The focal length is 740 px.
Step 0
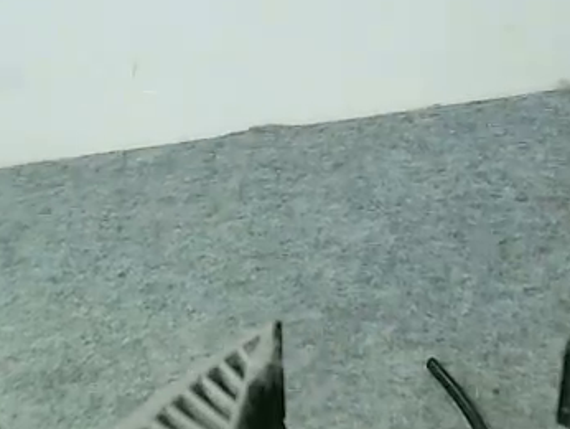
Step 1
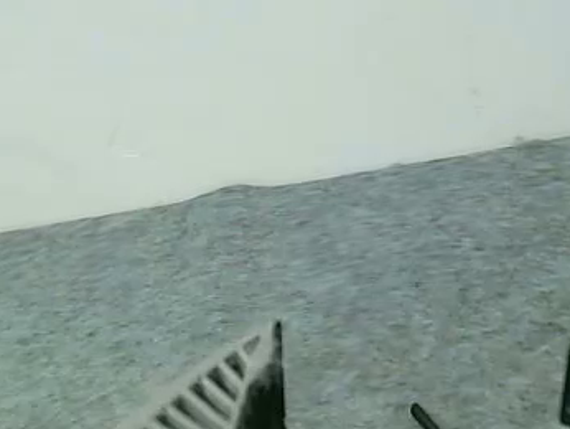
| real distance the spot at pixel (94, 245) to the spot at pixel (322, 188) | 13.8 centimeters. |
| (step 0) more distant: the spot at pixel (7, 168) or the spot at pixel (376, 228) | The spot at pixel (7, 168). |
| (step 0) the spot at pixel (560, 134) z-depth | 39.3 centimeters. |
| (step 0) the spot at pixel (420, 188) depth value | 38.1 centimeters. |
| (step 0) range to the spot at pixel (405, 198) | 37.7 centimeters. |
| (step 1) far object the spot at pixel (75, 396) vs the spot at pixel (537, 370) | The spot at pixel (75, 396). |
